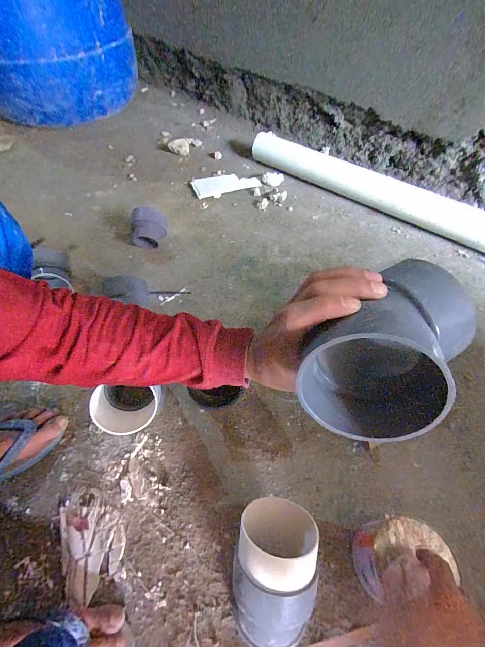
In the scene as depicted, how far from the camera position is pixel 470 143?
91.3cm

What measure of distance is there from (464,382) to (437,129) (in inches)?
31.74

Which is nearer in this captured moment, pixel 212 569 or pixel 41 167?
pixel 212 569

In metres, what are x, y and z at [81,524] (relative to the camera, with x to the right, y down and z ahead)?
(-0.242, 0.302, 0.459)

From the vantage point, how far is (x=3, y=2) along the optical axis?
1240 millimetres

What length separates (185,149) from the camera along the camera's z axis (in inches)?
46.74

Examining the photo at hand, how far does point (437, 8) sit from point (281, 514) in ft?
3.88

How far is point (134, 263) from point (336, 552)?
766 mm

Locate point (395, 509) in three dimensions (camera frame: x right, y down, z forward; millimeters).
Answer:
(240, 291, 480)

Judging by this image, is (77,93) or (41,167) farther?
(77,93)

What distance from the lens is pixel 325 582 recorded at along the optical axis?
1.402 feet

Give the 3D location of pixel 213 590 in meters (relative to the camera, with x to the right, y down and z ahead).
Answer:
(-0.040, 0.369, 0.423)

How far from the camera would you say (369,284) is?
0.739 ft

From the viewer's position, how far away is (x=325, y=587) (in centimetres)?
42.4

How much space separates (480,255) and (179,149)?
3.552 ft

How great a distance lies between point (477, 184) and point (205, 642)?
4.222ft

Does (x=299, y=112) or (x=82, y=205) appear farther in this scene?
(x=299, y=112)

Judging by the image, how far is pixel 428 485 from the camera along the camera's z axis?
502 mm

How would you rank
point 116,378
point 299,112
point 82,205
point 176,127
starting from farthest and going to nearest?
point 176,127
point 299,112
point 82,205
point 116,378

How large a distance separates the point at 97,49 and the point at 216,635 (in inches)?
74.00

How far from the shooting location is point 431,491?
0.50 m

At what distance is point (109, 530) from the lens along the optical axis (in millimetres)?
462

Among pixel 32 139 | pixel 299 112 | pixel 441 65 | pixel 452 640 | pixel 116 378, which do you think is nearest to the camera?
pixel 116 378
